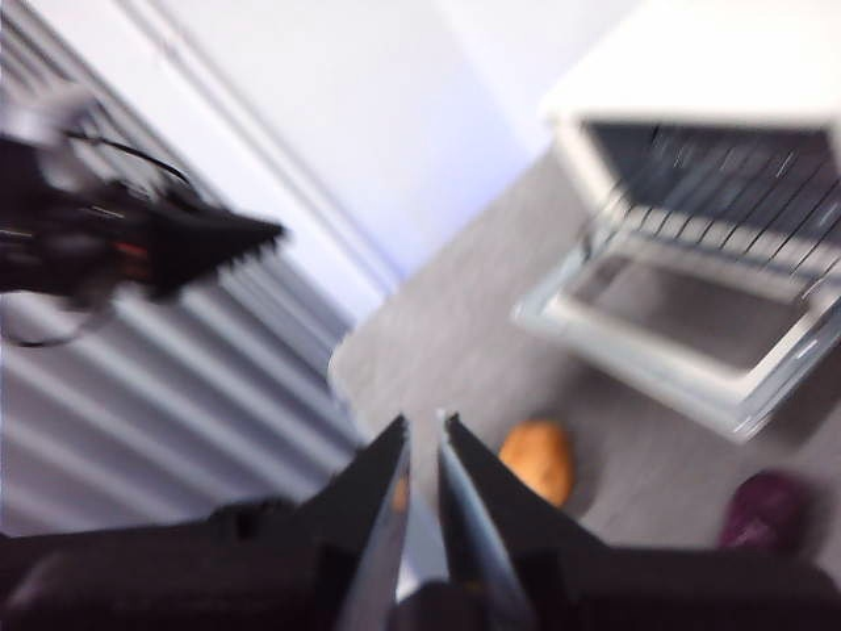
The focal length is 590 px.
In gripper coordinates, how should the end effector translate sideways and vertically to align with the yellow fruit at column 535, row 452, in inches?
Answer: Right: 3.5 in, down: 8.7 in.
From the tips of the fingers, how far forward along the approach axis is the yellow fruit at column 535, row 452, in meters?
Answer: 0.311 m.
